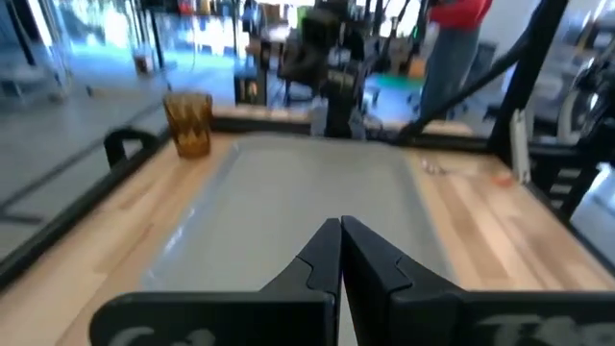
**is the camera less than 7 metres away from point (188, 44)**
Yep

**Estimate depth: the tray at (307, 203). Give it in meters.**
About 0.52 metres

**Say how far point (36, 61) is from the tray at (307, 203). Give it in meters.**
About 4.65 metres

**Tell me the distance from the camera to point (502, 64). Give it in meters.**
About 0.62 metres

**depth of point (22, 310)
Give it in meters.**
About 0.33 metres

**Give the depth of point (187, 161) relative to the camera. Give it in meters.**
About 0.62 metres

**Point (88, 167) — depth? Give it in meters.**
About 2.18 metres

**What's the as-the-crow-flies distance from point (188, 44) to point (14, 72)? Give it in meters.**
About 1.80 metres

